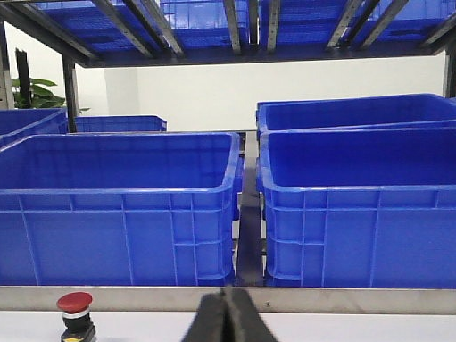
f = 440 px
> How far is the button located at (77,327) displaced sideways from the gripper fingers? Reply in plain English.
About 16.1 centimetres to the left.
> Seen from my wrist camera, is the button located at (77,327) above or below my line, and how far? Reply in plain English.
22.9 centimetres down in the wrist view.
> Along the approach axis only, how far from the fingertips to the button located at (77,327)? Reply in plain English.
Estimated 31.3 centimetres.
